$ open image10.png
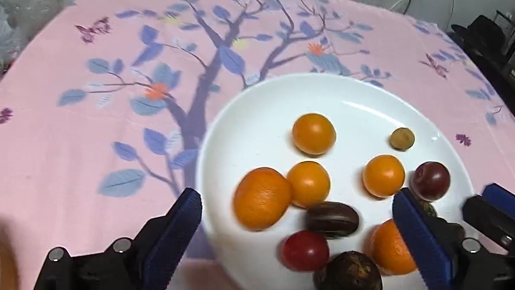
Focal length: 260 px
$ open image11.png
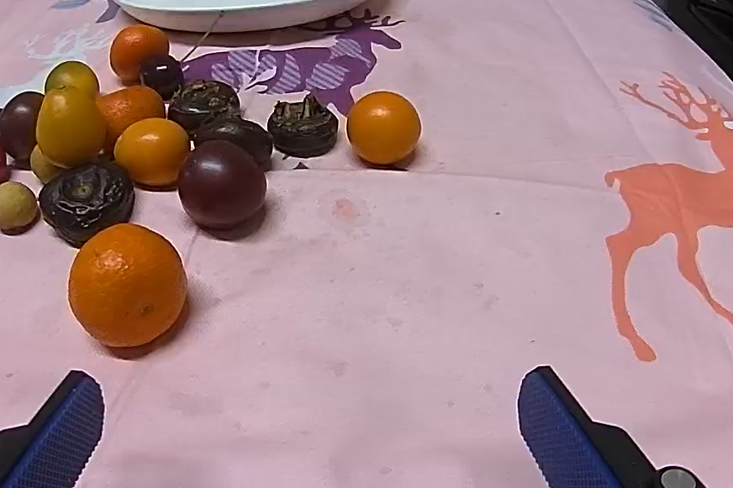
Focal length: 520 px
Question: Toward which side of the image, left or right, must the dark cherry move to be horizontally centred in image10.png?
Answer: left

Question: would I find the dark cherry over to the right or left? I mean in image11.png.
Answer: left

